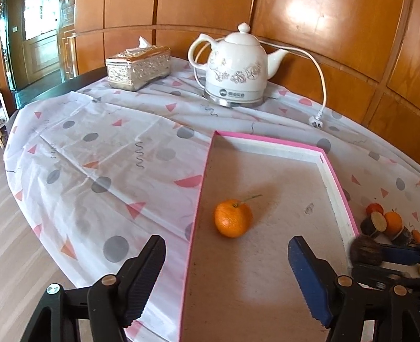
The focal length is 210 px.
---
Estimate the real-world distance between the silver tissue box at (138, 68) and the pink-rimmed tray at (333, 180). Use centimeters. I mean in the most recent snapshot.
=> 52.0
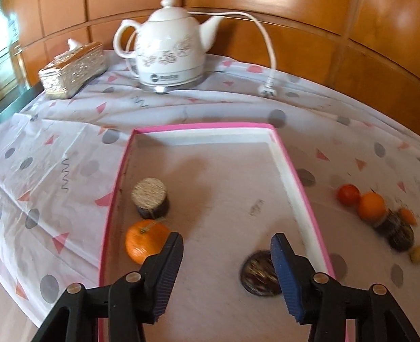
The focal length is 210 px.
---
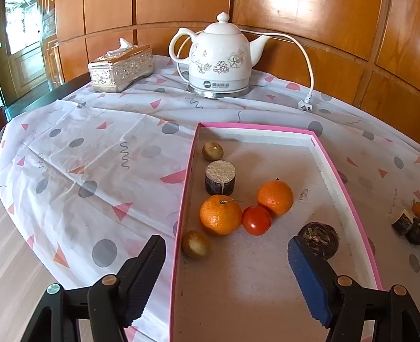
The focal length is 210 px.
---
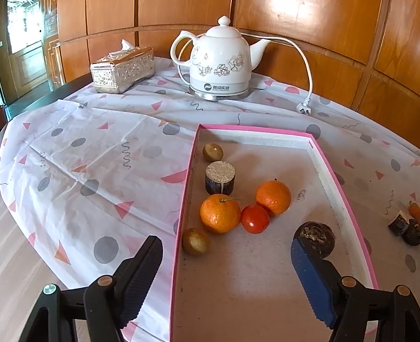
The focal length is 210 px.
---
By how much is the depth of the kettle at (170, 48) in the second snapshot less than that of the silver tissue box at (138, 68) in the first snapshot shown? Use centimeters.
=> 15.6
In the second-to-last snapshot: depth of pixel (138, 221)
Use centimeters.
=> 21.4
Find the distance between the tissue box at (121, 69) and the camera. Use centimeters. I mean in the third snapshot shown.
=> 47.1
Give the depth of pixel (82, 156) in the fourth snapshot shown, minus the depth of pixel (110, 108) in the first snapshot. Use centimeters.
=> -12.6
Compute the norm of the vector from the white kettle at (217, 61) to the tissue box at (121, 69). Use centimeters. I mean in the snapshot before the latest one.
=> 26.6
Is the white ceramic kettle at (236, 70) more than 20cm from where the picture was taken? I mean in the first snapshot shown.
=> Yes
